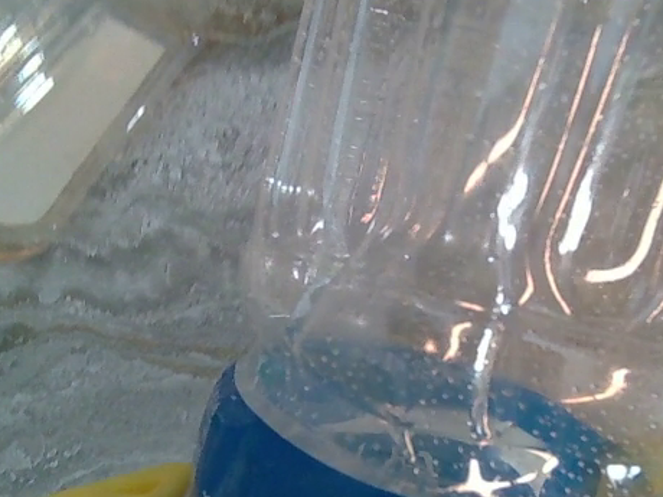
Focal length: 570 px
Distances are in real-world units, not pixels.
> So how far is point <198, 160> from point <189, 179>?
0.3 in
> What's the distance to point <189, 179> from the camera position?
Roughly 7.2 in.
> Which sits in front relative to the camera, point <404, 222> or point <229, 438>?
Pretty sure it's point <229, 438>.
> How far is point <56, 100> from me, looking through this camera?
Roughly 7.7 in.
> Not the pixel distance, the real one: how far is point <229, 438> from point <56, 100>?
Just about 6.3 in.
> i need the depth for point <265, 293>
Roughly 6.8 in.
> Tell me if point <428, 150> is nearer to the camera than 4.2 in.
no
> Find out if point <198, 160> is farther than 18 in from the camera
no
